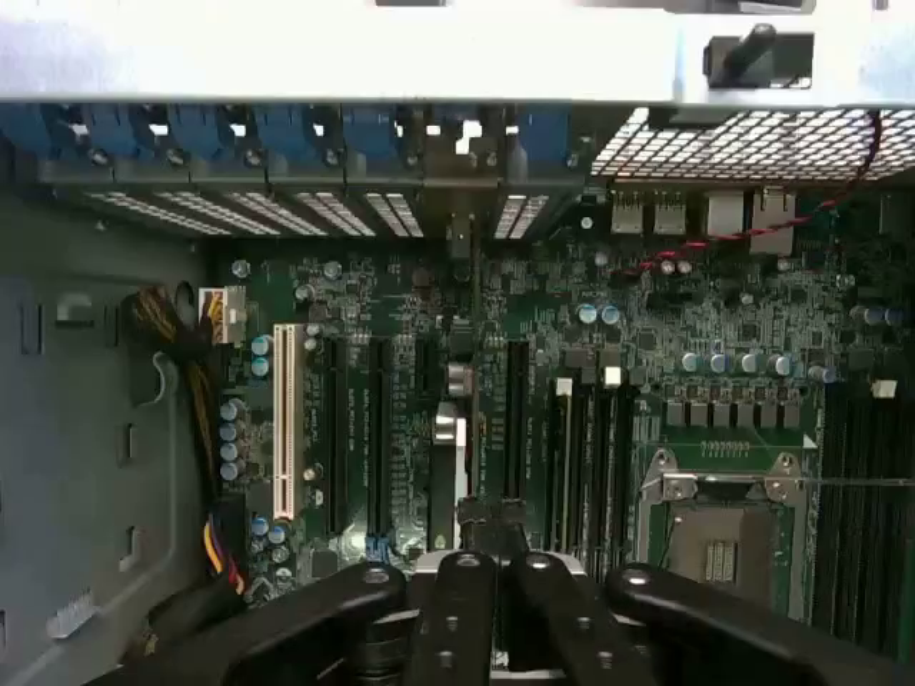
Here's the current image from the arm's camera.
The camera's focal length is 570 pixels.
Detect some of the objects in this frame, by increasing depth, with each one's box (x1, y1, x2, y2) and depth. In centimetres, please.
- red wire: [639, 110, 884, 272]; 15.3 cm
- black power cable bundle: [122, 287, 219, 510]; 18.8 cm
- white PCI slot: [273, 324, 305, 520]; 24.2 cm
- green computer motherboard: [217, 197, 915, 652]; 24.7 cm
- blue capacitor: [600, 304, 620, 326]; 24.7 cm
- black RAM slot: [503, 342, 529, 499]; 24.8 cm
- blue capacitor: [250, 357, 270, 377]; 24.9 cm
- blue capacitor: [250, 334, 272, 357]; 24.9 cm
- blue capacitor: [884, 307, 905, 326]; 24.9 cm
- black RAM slot: [588, 387, 613, 580]; 24.9 cm
- blue capacitor: [220, 443, 239, 462]; 25.1 cm
- black RAM slot: [543, 382, 572, 550]; 25.1 cm
- black RAM slot: [609, 384, 638, 567]; 25.2 cm
- blue capacitor: [250, 516, 270, 536]; 25.3 cm
- black RAM slot: [325, 339, 349, 535]; 25.5 cm
- black RAM slot: [367, 339, 392, 536]; 25.7 cm

